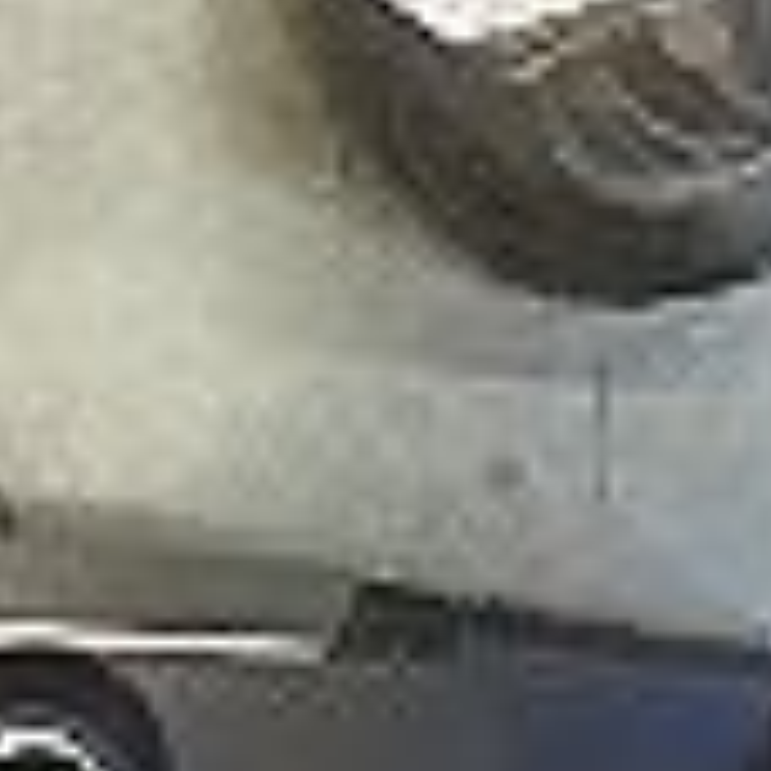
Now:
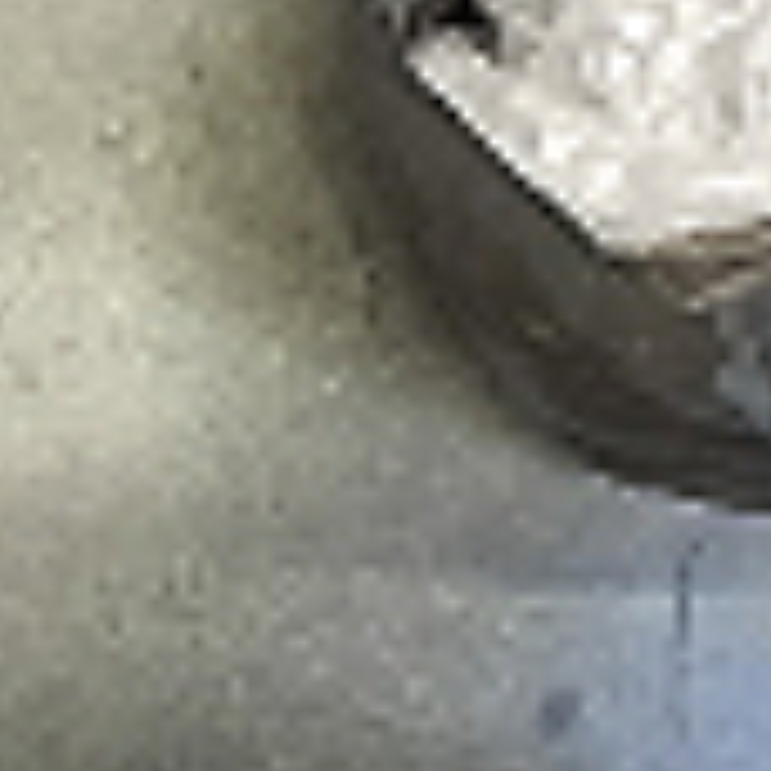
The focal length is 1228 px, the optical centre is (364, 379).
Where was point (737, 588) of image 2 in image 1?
[648, 387]
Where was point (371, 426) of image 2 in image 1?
[350, 250]
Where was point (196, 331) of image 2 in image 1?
[217, 177]
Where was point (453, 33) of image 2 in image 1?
out of view
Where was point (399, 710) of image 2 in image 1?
[378, 461]
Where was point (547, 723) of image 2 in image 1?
[495, 479]
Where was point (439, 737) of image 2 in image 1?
[410, 484]
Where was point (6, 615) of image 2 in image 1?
[93, 370]
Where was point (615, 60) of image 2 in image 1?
out of view
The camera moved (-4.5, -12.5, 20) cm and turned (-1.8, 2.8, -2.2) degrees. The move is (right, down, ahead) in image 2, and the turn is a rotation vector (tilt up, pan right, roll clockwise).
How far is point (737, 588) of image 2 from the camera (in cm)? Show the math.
Match in image 1: (648, 387)
Lens distortion: small
With the camera's turn undone = (648, 387) rotated by (1.8, -2.8, 2.2) degrees = (586, 358)
Disparity in y = 358 - 588 = -230 px
Pixels from centre = 358 - 379 = -21 px
Depth = (focal length * move down - pixels from centre * move ahead) / disparity = (1228 * (-12.5) - (-21) * 20) / (-230) = (-15350 - (-420)) / (-230) = -14930 / (-230) = 64.9 cm
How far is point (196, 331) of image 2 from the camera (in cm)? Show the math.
Match in image 1: (217, 177)
Lens distortion: small
With the camera's turn undone = (217, 177) rotated by (1.8, -2.8, 2.2) degrees = (163, 129)
Disparity in y = 129 - 331 = -202 px
Pixels from centre = 129 - 379 = -250 px
Depth = (focal length * move down - pixels from centre * move ahead) / disparity = (1228 * (-12.5) - (-250) * 20) / (-202) = (-15350 - (-5000)) / (-202) = -10350 / (-202) = 51.2 cm
